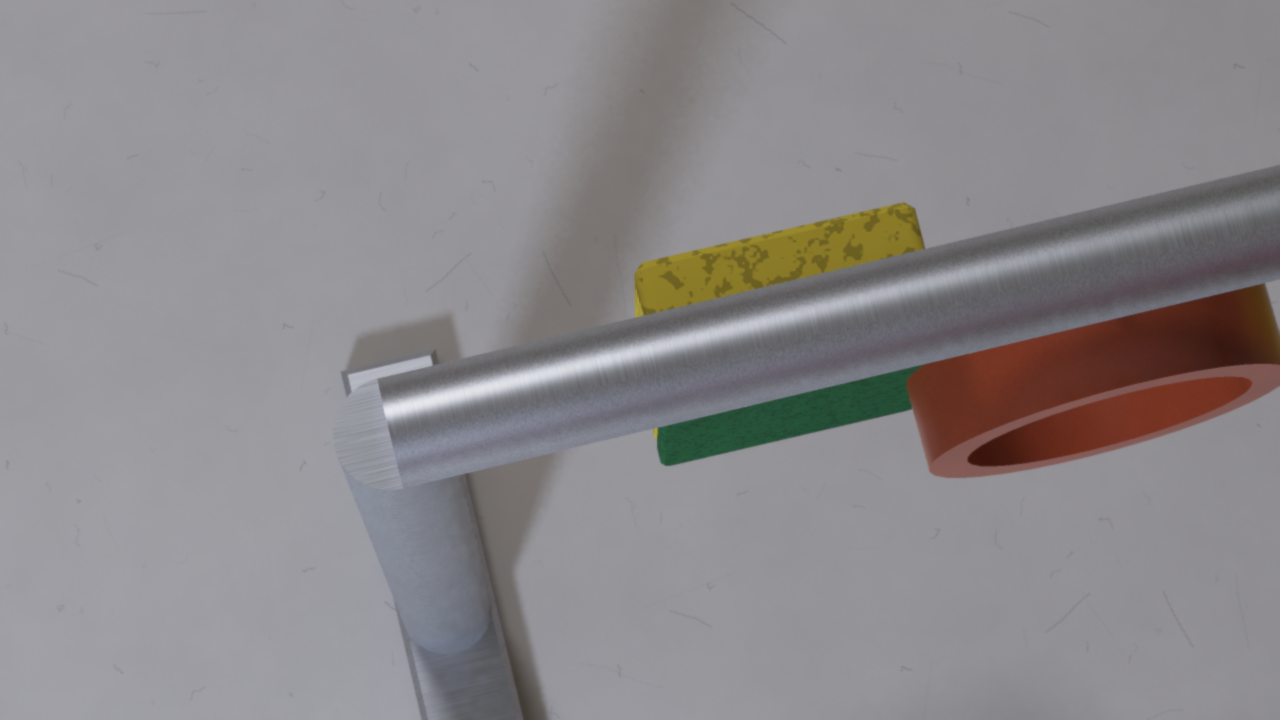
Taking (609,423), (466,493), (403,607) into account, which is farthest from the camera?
(466,493)

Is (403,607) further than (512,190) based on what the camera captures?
No

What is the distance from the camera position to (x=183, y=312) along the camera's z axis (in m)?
1.314

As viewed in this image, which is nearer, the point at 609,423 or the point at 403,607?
the point at 609,423

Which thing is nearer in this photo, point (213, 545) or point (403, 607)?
point (403, 607)

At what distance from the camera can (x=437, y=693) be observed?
1.277 metres

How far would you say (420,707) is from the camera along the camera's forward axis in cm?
127.8

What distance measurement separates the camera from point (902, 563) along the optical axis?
4.256 feet

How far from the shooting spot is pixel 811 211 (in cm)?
132.0

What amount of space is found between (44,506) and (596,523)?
170 millimetres

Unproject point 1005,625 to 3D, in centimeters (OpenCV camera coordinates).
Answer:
(11.2, 8.1, 129.3)

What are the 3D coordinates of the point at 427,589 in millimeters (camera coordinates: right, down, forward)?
(-58, 63, 1153)

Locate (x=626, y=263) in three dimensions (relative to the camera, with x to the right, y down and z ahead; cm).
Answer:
(-0.4, -3.0, 131.7)

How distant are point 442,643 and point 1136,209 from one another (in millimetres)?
332

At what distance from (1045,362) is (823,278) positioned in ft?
0.248

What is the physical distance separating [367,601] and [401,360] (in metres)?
0.075

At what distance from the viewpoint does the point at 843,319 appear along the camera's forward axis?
3.264 feet

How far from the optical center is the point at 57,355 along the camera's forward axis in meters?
1.311

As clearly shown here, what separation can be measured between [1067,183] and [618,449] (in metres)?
0.164

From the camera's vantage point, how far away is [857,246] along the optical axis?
1.032 metres

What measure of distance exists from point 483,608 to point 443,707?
0.046 m

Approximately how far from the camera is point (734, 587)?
4.251 ft

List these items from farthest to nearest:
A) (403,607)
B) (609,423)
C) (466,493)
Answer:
1. (466,493)
2. (403,607)
3. (609,423)
